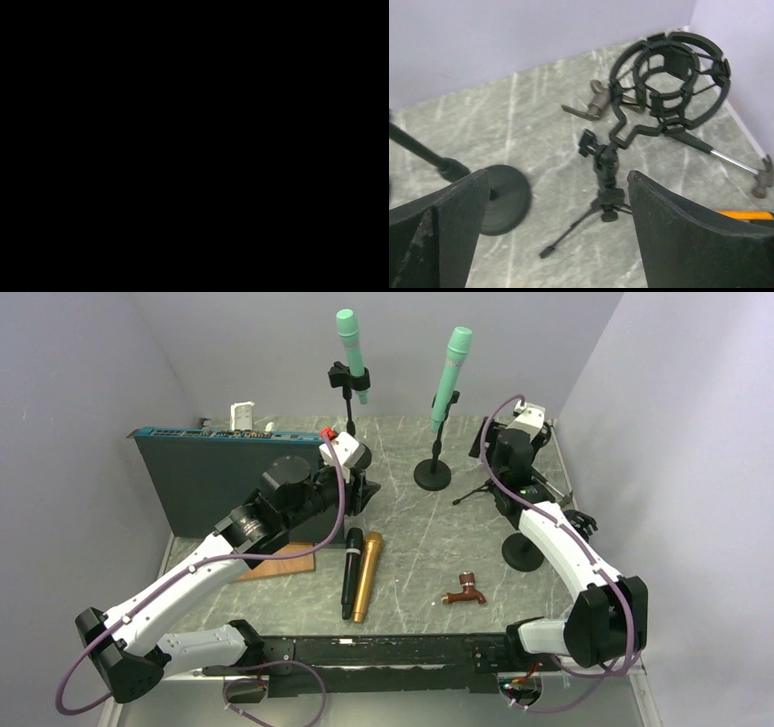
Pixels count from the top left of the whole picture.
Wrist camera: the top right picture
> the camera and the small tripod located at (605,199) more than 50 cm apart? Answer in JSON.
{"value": false}
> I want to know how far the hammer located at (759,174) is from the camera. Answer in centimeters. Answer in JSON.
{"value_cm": 38}
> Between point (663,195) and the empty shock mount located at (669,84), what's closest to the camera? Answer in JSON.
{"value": "point (663,195)"}
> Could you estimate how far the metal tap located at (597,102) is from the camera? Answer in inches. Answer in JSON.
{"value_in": 17}
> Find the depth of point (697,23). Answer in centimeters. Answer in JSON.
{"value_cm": 51}
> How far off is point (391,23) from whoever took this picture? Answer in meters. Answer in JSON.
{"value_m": 0.37}
